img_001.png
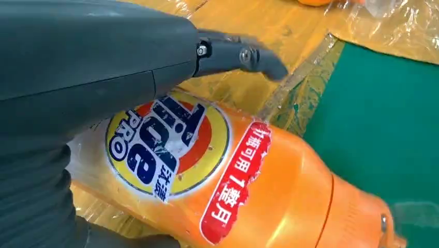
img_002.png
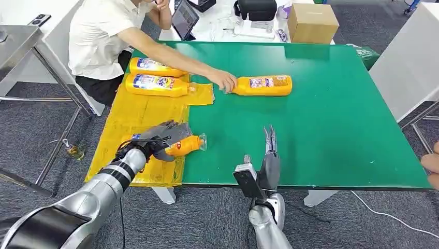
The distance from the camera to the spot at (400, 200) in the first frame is 15 cm.
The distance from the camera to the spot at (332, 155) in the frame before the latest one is 17 cm.
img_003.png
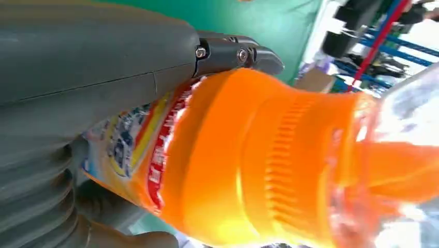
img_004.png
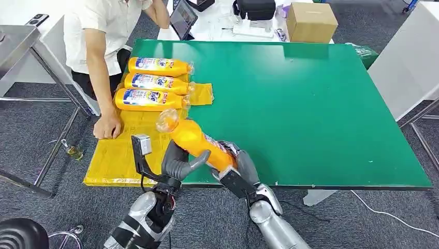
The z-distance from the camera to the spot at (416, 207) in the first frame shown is 15 cm.
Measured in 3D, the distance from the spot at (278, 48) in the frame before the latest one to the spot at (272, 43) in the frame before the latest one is 5 cm.
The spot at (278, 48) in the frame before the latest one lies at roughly 59 cm from the camera.
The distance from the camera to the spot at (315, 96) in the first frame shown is 19 cm.
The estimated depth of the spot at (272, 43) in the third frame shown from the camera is 55 cm.
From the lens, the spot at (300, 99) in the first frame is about 19 cm away.
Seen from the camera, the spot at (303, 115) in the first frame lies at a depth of 19 cm.
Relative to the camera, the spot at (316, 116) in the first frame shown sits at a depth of 19 cm.
